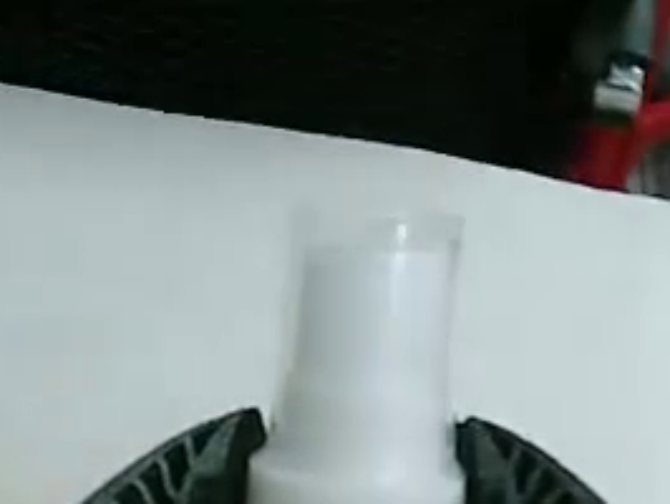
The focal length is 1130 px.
* **the point at <49, 391> distance from lens:** 41.1cm
* **the point at <3, 205> distance from lens:** 46.5cm
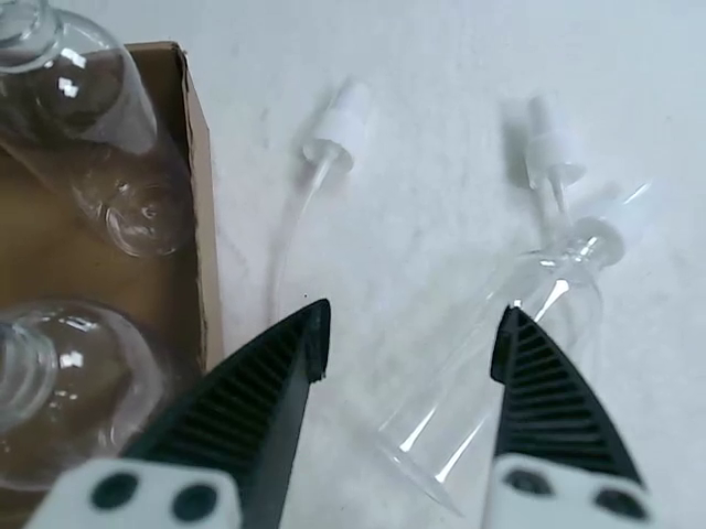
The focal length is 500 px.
* **the point at <49, 260> distance from lens:** 21.1cm
* **the point at <209, 57> distance from lens:** 26.5cm
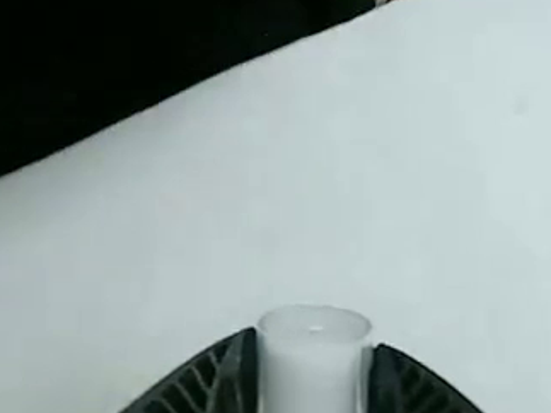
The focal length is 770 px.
* **the point at <456, 241> distance from lens:** 39.3cm
* **the point at <408, 159> distance from lens:** 42.8cm
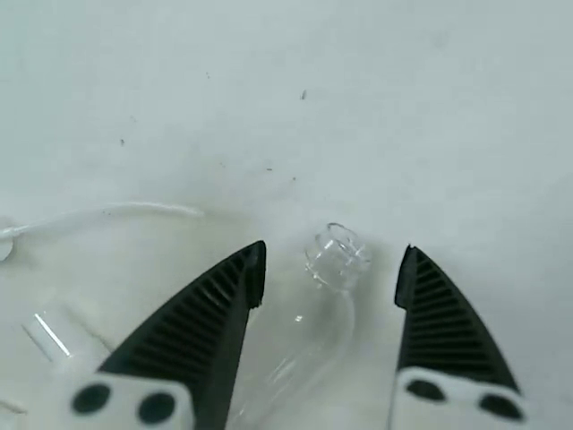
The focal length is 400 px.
* **the point at <331, 337> distance from lens:** 17.1cm
* **the point at <509, 49> distance from lens:** 12.9cm
